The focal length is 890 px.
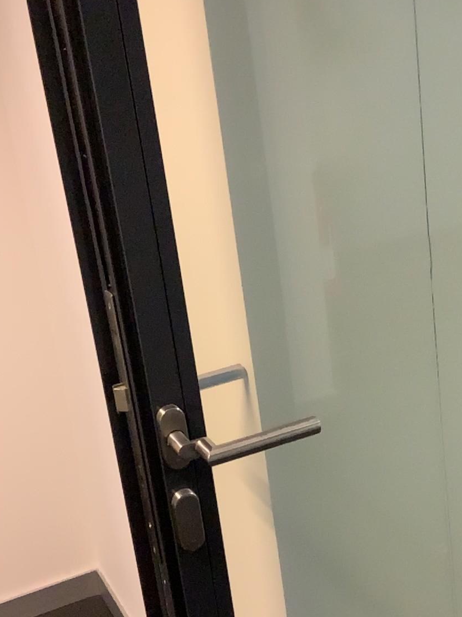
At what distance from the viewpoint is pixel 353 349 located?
117 cm

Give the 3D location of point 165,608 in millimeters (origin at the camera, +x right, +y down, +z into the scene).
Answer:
(-76, 350, 1028)

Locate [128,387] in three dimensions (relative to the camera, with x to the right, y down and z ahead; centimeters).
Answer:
(-11, 8, 95)

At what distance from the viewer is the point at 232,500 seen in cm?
117

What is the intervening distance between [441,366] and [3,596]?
5.88 feet

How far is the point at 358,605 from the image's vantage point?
1246 mm

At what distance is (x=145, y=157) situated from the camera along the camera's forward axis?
2.92ft

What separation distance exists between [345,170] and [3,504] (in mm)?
1744

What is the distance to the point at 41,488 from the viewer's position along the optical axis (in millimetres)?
2529

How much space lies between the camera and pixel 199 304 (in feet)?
3.91

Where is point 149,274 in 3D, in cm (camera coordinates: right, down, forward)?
(-8, -3, 92)

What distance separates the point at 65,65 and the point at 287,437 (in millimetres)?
424

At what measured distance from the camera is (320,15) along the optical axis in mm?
1063

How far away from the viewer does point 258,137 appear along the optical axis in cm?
106

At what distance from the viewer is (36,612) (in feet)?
8.40

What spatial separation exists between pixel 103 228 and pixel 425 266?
19.2 inches
